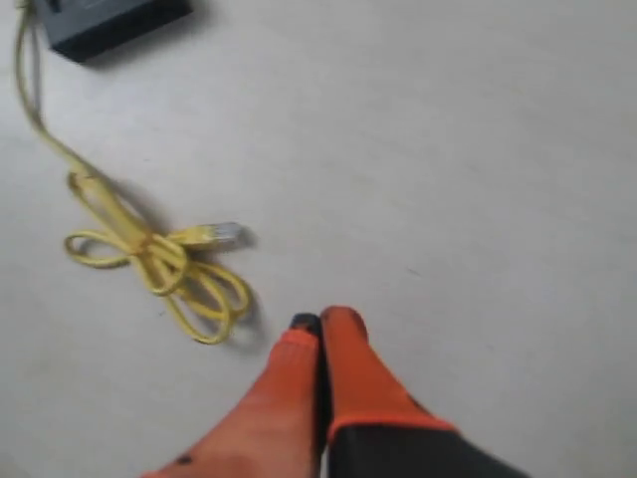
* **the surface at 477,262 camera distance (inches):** 10
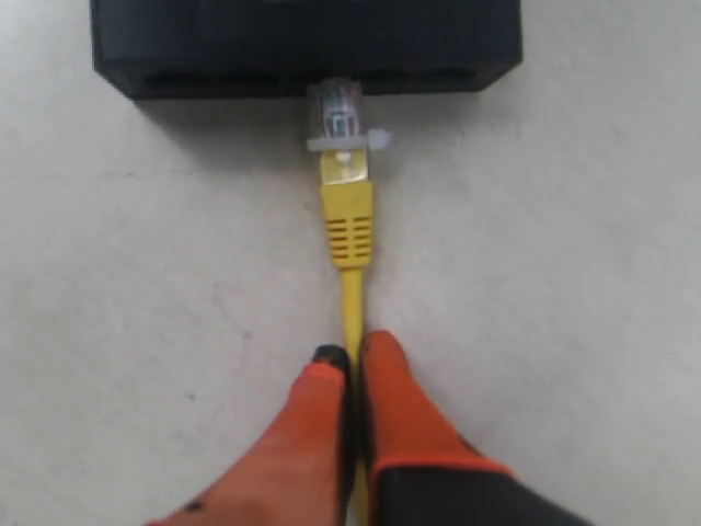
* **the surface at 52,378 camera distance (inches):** 5
